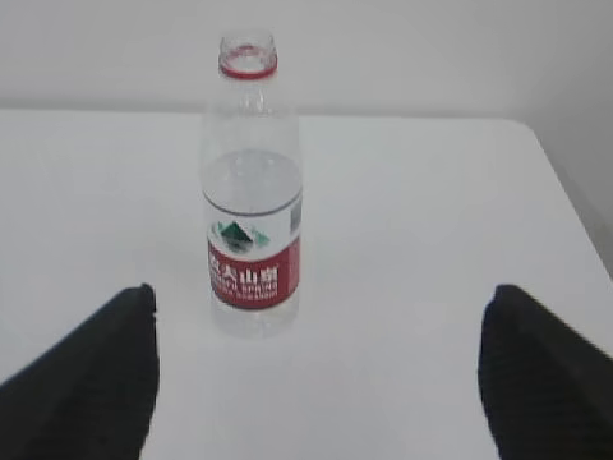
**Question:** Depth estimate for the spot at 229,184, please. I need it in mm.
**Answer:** 357 millimetres.

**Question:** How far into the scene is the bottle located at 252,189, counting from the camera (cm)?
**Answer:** 35.7 centimetres.

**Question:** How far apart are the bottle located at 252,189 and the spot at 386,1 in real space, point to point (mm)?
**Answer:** 303 millimetres.

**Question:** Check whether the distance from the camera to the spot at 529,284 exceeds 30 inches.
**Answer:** Nope.

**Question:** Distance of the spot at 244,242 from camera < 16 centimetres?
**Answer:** Nope.

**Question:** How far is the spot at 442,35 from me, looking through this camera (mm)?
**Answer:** 593 millimetres.

